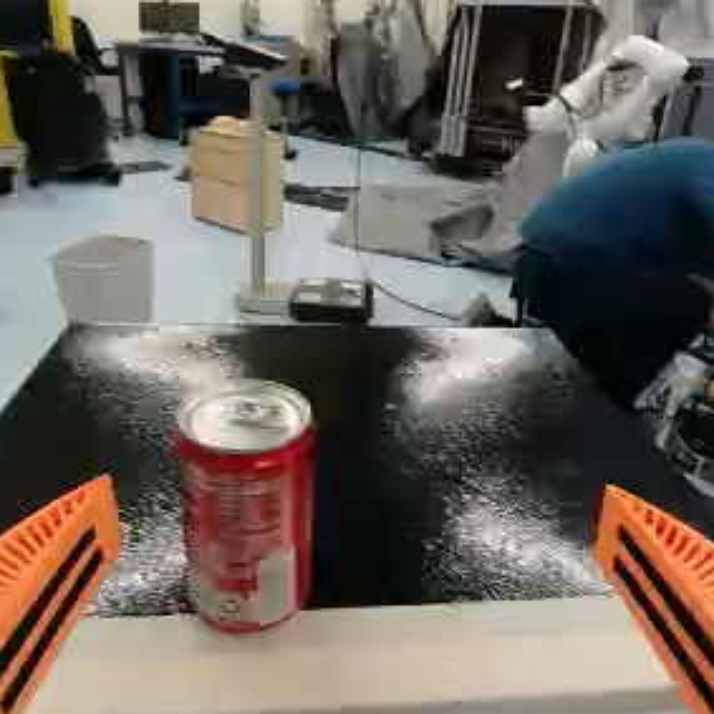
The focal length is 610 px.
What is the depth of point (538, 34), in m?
4.885
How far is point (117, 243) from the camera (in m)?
2.139
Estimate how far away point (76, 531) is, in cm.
15.4
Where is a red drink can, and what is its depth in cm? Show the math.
Position in the image: (248, 505)
Opposite edges: (242, 382), (242, 632)
Size in pixels = 632 - 382 = 250 px
Actual size ≈ 11.7 cm
Distance from the camera = focal length * actual size / size in pixels = 610 * 11.7 / 250 = 28.5 cm
